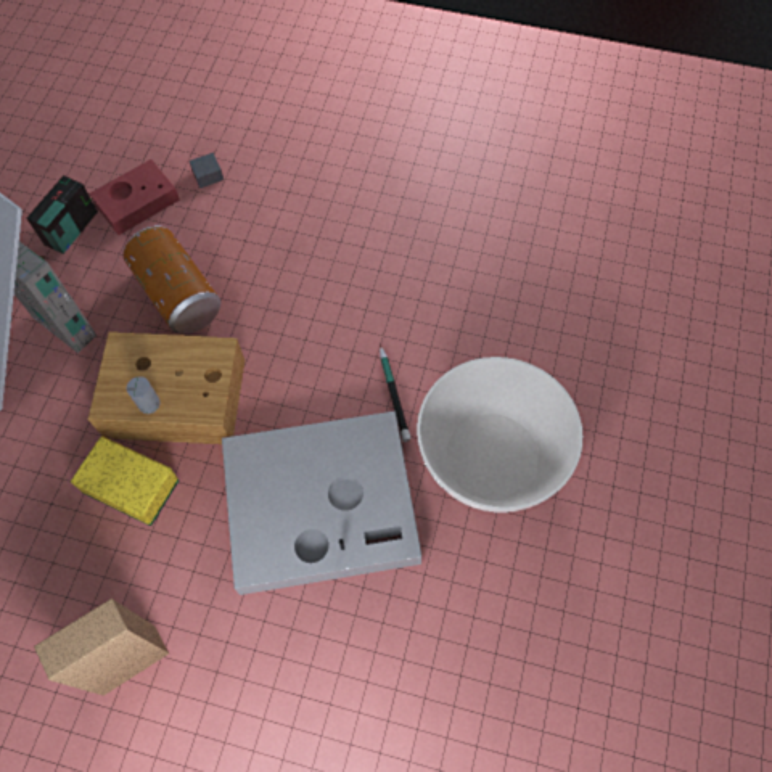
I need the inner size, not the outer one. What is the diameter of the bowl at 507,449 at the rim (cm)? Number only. 16
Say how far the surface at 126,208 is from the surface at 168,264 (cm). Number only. 14
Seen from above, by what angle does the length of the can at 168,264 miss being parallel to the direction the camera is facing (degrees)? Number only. 33
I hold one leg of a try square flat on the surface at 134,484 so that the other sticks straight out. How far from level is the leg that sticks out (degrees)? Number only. 90
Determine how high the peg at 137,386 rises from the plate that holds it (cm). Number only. 4
